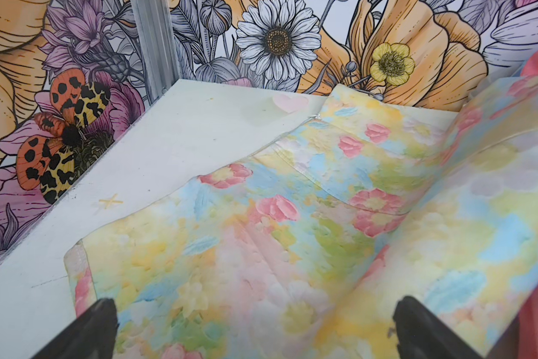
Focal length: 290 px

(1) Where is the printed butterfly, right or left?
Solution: Left
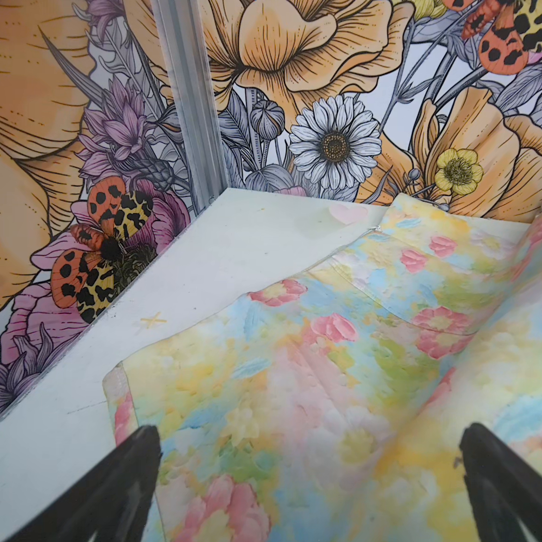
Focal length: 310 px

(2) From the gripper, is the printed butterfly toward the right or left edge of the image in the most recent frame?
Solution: Left
